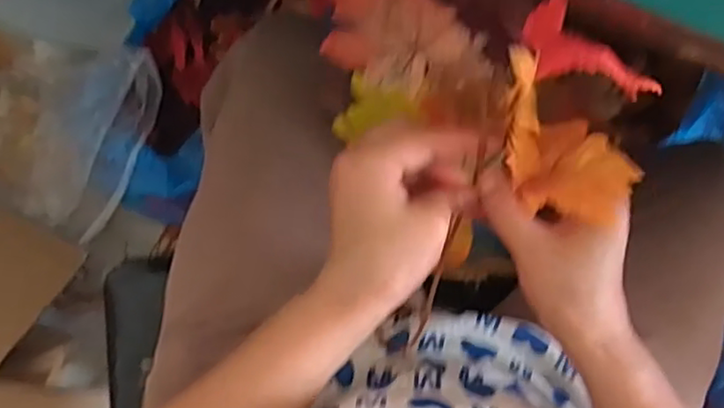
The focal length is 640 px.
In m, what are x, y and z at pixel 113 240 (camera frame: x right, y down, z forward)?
(-0.328, 0.050, 0.918)

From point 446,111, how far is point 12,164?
2.230 ft

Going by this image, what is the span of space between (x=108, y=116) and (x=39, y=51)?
18.7 centimetres

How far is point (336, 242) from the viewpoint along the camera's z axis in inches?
13.71

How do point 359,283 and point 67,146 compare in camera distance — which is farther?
point 67,146

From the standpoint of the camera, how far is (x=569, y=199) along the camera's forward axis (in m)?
0.335

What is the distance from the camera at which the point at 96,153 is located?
850mm

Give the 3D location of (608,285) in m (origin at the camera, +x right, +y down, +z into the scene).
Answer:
(0.138, 0.045, 0.343)

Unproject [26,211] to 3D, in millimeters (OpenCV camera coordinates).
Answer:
(-421, 10, 889)

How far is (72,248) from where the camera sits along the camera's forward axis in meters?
0.894

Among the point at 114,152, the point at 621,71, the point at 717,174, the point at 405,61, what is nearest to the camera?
the point at 621,71

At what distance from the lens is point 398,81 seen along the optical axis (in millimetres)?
427

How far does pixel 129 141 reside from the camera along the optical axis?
2.738 feet

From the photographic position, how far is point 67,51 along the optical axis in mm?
937

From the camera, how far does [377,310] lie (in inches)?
13.34

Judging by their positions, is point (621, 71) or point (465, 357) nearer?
point (621, 71)

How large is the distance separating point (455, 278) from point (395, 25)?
26.9 cm

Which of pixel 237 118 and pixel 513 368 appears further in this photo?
pixel 237 118

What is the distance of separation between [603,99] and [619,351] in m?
0.525

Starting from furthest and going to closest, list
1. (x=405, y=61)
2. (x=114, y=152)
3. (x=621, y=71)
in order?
(x=114, y=152) → (x=405, y=61) → (x=621, y=71)

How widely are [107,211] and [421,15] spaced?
60.5cm

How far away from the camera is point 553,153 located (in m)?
0.364

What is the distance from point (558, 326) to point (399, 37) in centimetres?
20.4
